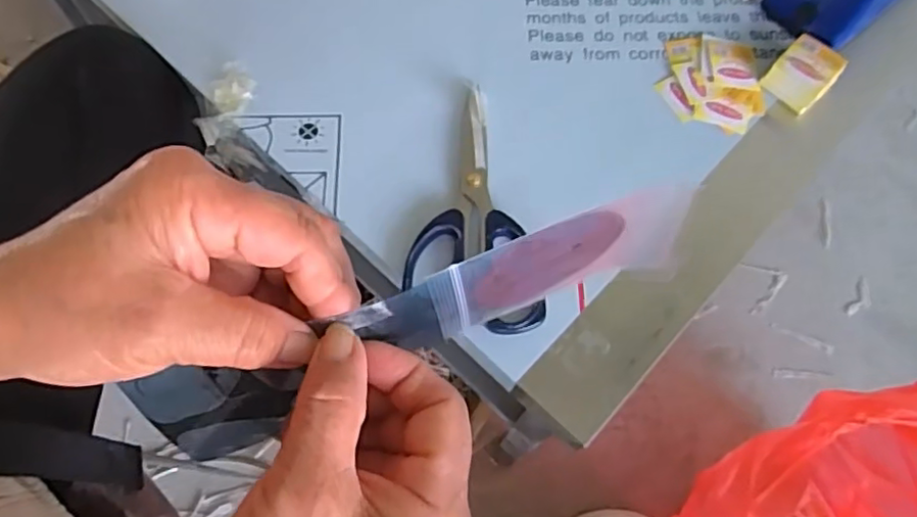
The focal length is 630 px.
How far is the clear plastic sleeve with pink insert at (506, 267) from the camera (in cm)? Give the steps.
Endpoints: (312, 325), (695, 192)
Actual span ≈ 16.0 cm
Span in pixels = √((695 - 312)² + (325 - 192)²) = 405 px
Depth = focal length × actual span / span in pixels = 630 × 16.0 / 405 = 24.9 cm
